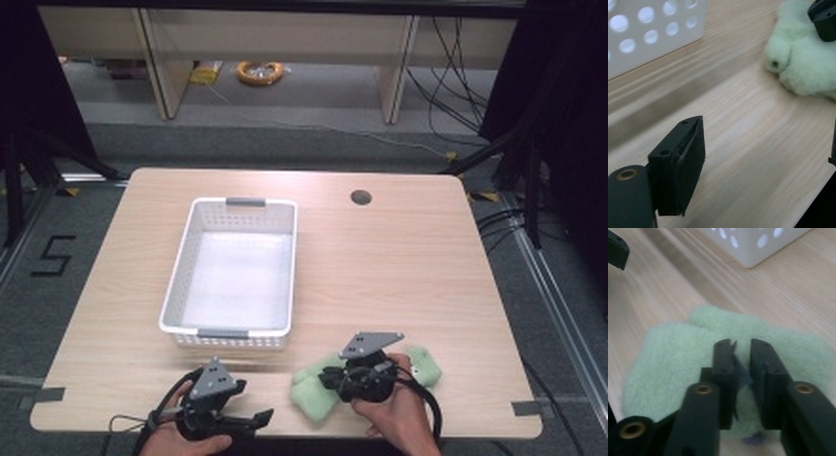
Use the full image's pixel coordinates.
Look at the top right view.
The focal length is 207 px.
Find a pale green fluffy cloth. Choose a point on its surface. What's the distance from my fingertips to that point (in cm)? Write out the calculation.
Where the fingertips would meet: pixel (771, 127), depth ≈ 11.4 cm
Pale green fluffy cloth: pixel (817, 67), depth ≈ 14.5 cm
Ahead = object depth - fingertip depth = 14.5 - 11.4 = 3.1 cm
Right of the fingertips ≈ 3.5 cm
Down from the fingertips ≈ -4.1 cm
Total distance = √(ahead² + right² + down²) = √(3.1² + 3.5² + (-4.1)²) = 6.2 cm
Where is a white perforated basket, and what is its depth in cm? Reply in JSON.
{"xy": [623, 43], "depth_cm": 11.5}
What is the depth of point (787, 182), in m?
0.123
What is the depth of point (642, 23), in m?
0.115
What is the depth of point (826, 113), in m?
0.156
